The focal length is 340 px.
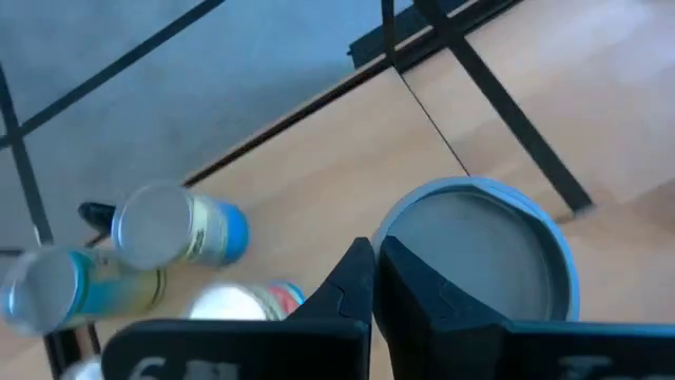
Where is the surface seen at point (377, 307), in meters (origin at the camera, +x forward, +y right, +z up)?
(0.092, 0.010, -0.031)

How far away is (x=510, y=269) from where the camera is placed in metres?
0.12

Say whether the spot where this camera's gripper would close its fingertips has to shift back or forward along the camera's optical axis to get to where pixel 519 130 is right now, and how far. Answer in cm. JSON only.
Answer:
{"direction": "forward", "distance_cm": 9.2}

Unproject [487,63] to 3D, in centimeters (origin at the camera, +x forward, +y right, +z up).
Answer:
(37.6, 16.3, 14.3)

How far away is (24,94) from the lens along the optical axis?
1.72 meters

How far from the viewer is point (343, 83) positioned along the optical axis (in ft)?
1.25

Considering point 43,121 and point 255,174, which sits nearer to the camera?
point 255,174

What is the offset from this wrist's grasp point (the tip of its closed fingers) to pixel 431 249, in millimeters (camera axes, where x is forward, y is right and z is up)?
(9, 22, -1)

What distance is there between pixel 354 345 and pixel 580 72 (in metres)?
0.43

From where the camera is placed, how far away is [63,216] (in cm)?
150.8

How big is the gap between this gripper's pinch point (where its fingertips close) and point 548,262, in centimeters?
6.3

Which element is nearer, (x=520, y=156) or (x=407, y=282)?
(x=407, y=282)

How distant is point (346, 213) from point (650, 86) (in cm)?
33.0

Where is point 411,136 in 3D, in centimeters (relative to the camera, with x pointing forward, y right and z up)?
(33.1, 6.9, 5.5)

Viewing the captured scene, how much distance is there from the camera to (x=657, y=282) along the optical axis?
0.996 ft

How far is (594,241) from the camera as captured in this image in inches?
12.61

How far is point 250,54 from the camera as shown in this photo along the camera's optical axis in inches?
58.93

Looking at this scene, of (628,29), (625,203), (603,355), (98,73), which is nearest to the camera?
(603,355)

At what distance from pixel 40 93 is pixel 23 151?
0.31 m

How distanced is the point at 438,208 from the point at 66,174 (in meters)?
1.94

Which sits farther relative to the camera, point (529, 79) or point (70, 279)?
point (529, 79)

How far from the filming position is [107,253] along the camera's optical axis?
11.72 inches

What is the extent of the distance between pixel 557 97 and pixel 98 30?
212.0 cm

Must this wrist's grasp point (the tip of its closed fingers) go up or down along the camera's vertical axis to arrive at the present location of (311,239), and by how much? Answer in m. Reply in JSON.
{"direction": "down", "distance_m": 0.025}

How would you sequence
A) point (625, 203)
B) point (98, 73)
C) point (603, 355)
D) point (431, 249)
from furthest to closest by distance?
point (98, 73)
point (625, 203)
point (431, 249)
point (603, 355)

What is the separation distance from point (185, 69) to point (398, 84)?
1500mm

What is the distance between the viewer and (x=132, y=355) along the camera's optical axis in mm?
36
